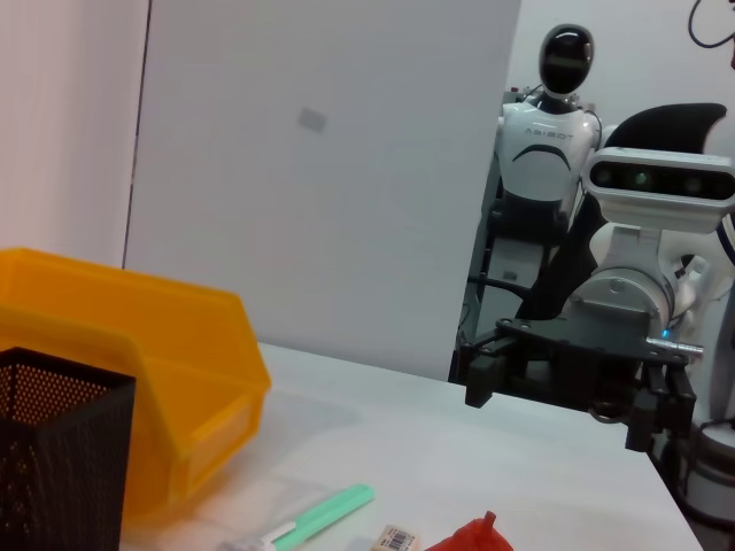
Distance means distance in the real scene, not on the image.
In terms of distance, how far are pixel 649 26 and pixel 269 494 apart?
7.812 feet

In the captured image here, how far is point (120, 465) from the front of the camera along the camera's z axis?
0.344 meters

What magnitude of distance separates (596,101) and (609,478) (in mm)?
2093

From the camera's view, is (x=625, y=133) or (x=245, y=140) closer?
(x=245, y=140)

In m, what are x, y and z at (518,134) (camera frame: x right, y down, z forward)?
(0.507, -0.461, 2.244)

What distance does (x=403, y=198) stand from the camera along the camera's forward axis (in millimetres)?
782

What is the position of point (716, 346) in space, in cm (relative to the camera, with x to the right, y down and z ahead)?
(126.9, 24.1, 251.9)

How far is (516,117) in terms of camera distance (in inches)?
88.66

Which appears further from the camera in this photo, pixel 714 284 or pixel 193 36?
pixel 714 284

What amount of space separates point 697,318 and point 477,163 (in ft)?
6.103

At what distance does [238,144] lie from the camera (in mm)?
791

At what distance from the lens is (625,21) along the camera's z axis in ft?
7.812

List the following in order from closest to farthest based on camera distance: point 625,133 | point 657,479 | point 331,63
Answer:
1. point 657,479
2. point 331,63
3. point 625,133

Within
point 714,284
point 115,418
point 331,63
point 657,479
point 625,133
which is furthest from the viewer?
point 714,284

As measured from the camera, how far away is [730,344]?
2473mm

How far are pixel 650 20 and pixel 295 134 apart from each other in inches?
79.99

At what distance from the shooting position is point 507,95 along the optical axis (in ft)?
8.072

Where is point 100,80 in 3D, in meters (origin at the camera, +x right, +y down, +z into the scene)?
(-0.264, -0.202, 0.718)

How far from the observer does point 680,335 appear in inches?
91.46

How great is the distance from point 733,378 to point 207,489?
2.451 m

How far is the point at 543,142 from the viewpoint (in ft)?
7.293

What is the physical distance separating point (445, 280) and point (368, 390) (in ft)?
0.535
